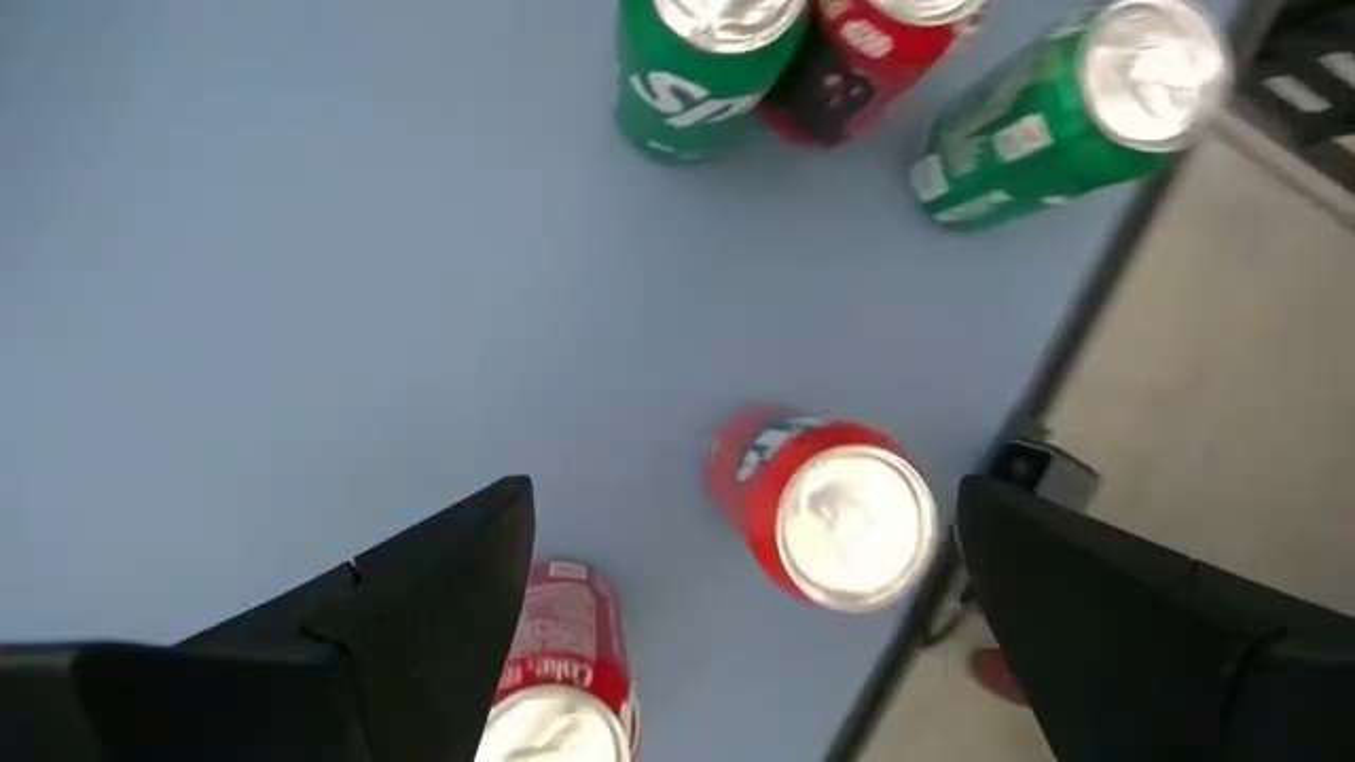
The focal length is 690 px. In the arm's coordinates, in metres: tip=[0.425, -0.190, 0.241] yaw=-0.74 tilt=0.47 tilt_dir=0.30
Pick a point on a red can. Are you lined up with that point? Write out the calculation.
Red can: pixel (837, 509)
Where the gripper would land: (590, 453)
Error right in the picture ≈ 0.064 m
Error up in the picture ≈ -0.014 m
Picture right, in the arm's axes = (cos(yaw), sin(yaw)) = (cos(-0.74), sin(-0.74)) = (0.738, -0.674)
Picture up, in the arm's axes = (-sin(yaw), cos(yaw)) = (0.674, 0.738)
Move = error right × picture right + error up × picture up = 0.064 × (0.738, -0.674) + (-0.014) × (0.674, 0.738) = (0.038, -0.053) m
Target = tip + move = (0.425, -0.190) + (0.038, -0.053) = (0.463, -0.243) m
Length of the move = √(0.038² + (-0.053)²) = 0.065 m
Lined up (within 0.02 m)? 0.065 ≥ 0.02, so no
